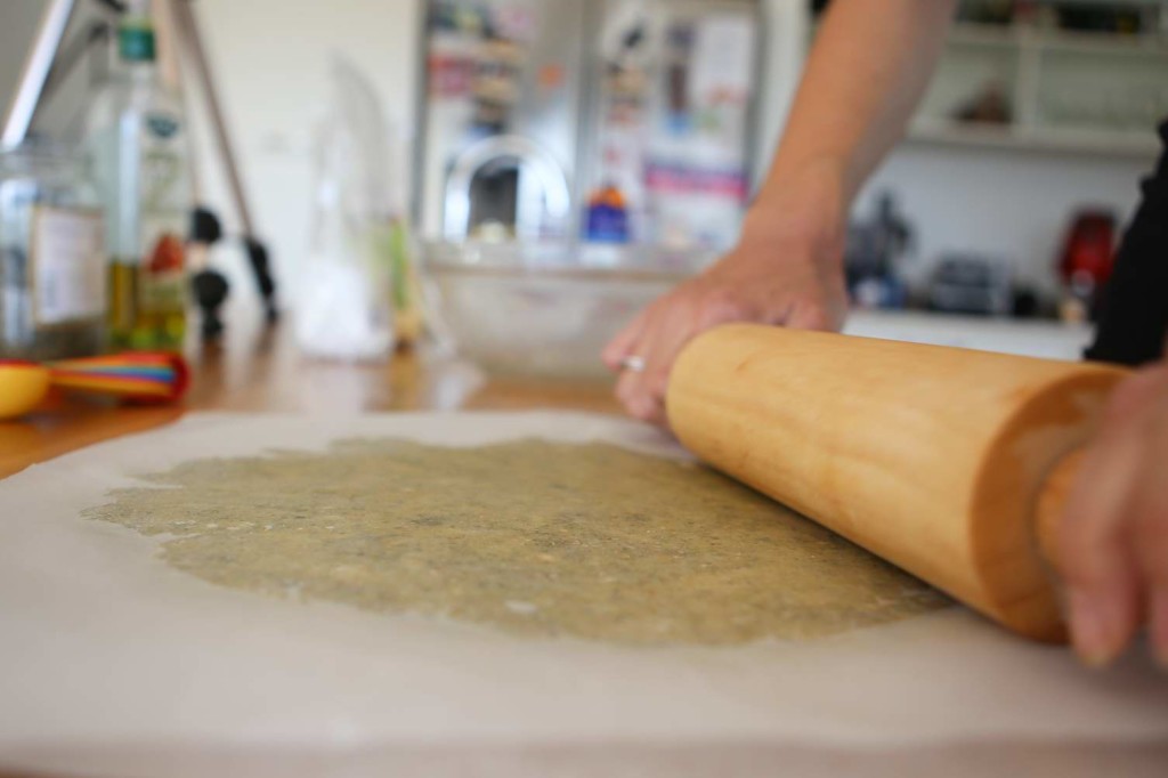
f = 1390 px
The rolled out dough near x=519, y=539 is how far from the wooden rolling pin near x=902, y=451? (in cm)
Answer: 14.6 cm
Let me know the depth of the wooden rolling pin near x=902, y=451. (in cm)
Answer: 50.7 cm
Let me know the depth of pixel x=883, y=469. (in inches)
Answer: 20.2 in
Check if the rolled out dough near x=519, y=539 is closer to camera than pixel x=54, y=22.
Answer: Yes
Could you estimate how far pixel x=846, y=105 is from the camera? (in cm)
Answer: 67.8 cm
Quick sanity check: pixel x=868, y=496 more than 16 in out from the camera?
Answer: Yes
